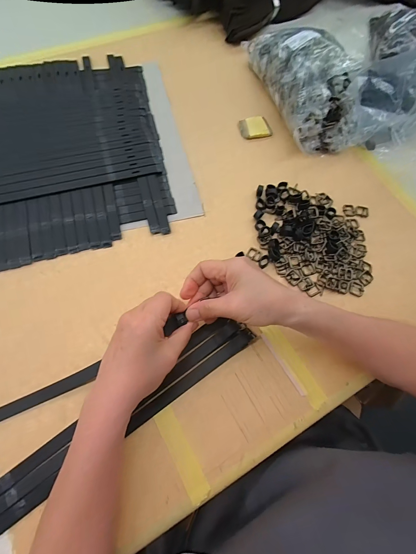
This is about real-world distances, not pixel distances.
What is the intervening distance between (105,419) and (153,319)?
0.324ft

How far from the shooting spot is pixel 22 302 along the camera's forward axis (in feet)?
1.206

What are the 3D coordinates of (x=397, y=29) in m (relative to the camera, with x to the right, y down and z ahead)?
(0.403, -0.527, 0.576)

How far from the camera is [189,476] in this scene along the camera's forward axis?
30.6 cm

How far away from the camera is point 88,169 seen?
44.8 cm

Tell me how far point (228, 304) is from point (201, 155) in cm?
31.2

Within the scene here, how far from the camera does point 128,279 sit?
39.0cm

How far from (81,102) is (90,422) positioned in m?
0.538

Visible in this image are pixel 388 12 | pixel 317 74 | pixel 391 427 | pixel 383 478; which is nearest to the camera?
pixel 383 478

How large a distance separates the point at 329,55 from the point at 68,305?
0.559 m

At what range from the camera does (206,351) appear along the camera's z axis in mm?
350

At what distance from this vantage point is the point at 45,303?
0.368 m

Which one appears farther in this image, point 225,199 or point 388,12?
point 388,12

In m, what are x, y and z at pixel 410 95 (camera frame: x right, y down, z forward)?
(0.310, -0.278, 0.414)

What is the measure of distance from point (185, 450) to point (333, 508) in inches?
6.22

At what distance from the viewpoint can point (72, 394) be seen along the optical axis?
329 mm

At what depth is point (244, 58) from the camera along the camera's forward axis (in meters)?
0.573

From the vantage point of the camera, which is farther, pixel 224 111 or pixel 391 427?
pixel 391 427

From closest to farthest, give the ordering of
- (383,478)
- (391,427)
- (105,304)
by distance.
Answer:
(383,478)
(105,304)
(391,427)

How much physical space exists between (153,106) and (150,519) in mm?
634

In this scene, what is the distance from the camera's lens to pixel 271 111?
532mm

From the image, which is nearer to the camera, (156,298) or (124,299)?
(156,298)

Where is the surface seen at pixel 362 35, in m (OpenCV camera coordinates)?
(0.375, -0.587, 0.657)
